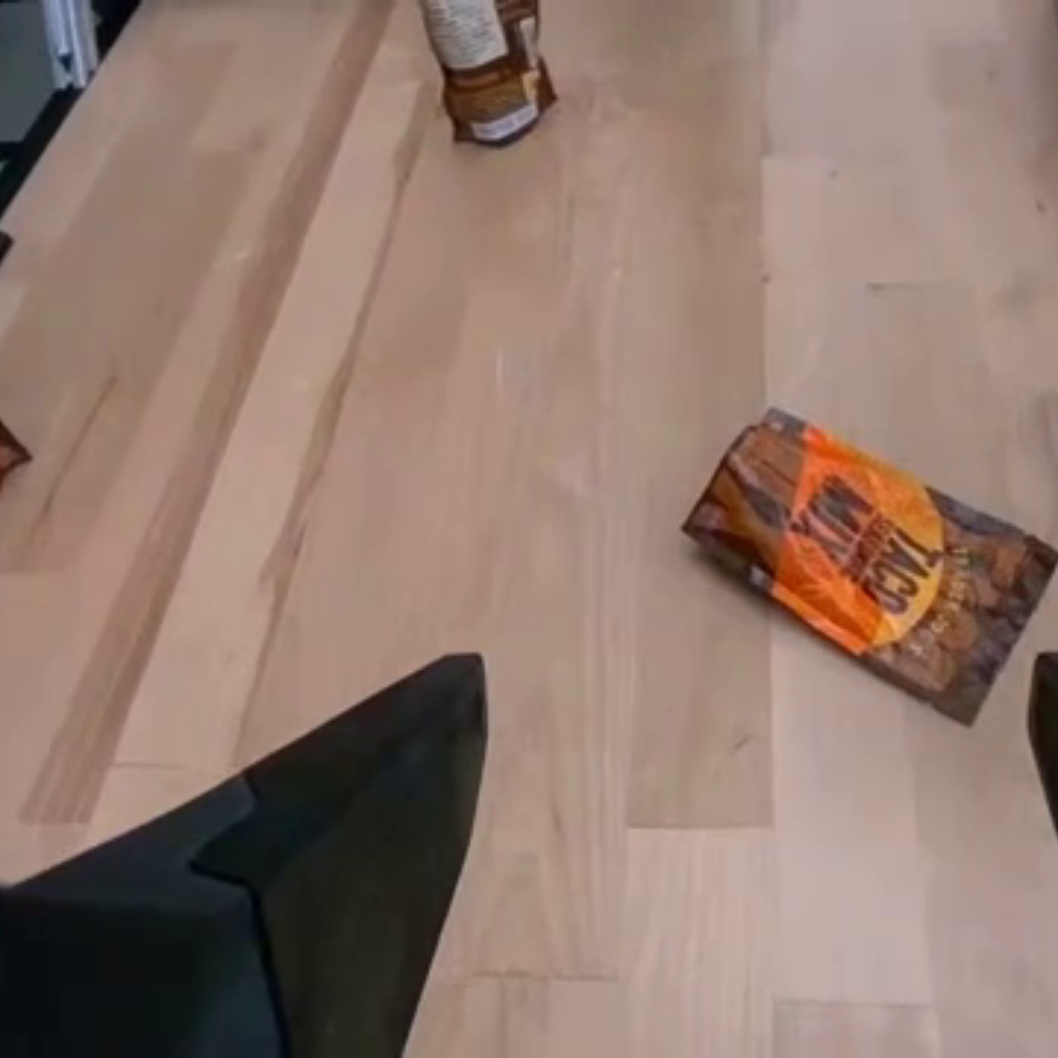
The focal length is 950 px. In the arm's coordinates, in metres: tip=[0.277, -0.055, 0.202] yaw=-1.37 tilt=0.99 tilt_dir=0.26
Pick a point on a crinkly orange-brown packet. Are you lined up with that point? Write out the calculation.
Crinkly orange-brown packet: at (871, 559)
Spot straight below the gripper: (765, 1015)
Offset right in the picture ≈ 0.046 m
Offset up in the picture ≈ 0.145 m
Picture right, in the arm's axes = (cos(yaw), sin(yaw)) = (cos(-1.37), sin(-1.37)) = (0.199, -0.980)
Picture up, in the arm's axes = (-sin(yaw), cos(yaw)) = (0.980, 0.199)
Move = offset right × picture right + offset up × picture up = 0.046 × (0.199, -0.980) + 0.145 × (0.980, 0.199) = (0.151, -0.016) m
Target = tip + move = (0.277, -0.055) + (0.151, -0.016) = (0.428, -0.071) m
Distance to move = √(0.151² + (-0.016)²) = 0.152 m
Lined up (within 0.02 m)? 0.152 ≥ 0.02, so no
